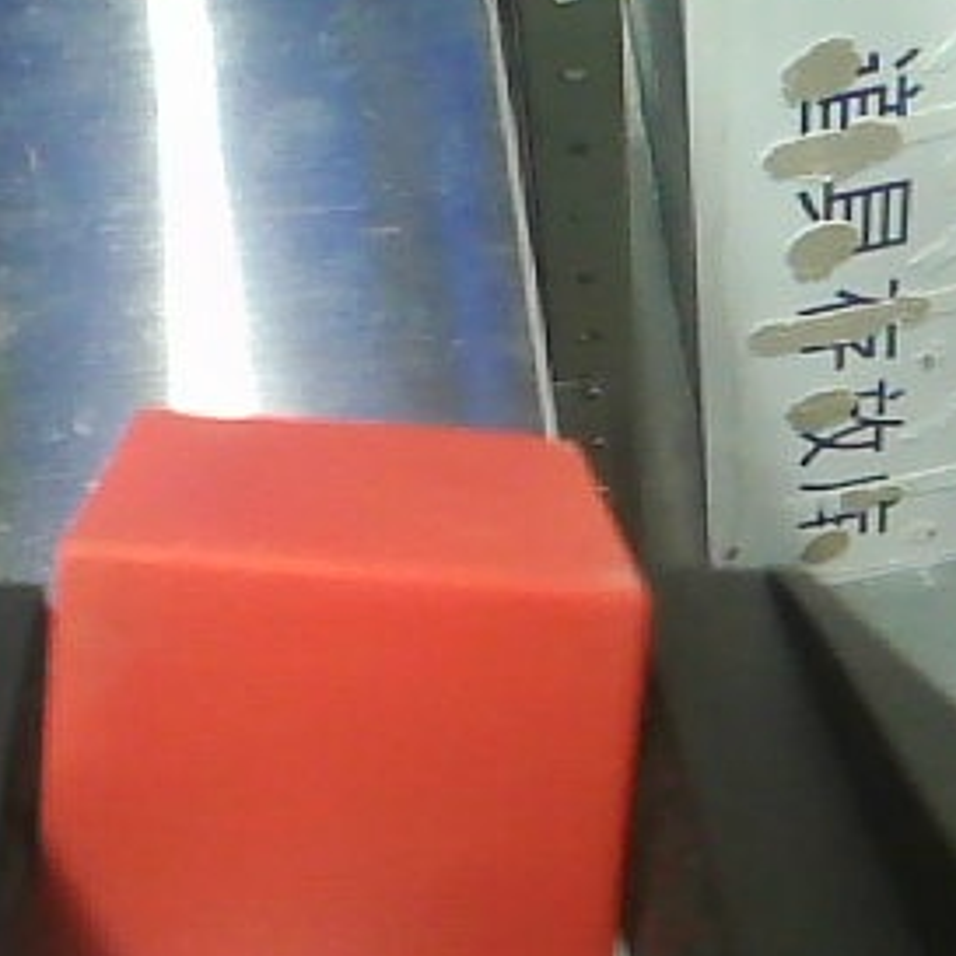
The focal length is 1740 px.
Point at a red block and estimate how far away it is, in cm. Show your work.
Pixel: (348, 649)
Edges: (46, 741), (629, 790)
Size in pixels = sqrt((629 - 46)^2 + (790 - 741)^2) = 585 px
True size: about 3.2 cm
Distance from the camera = focal length * true size / size in pixels = 1740 * 3.2 / 585 = 9.5 cm
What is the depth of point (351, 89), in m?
0.425
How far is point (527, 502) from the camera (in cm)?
10.8
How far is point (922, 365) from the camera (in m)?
1.033
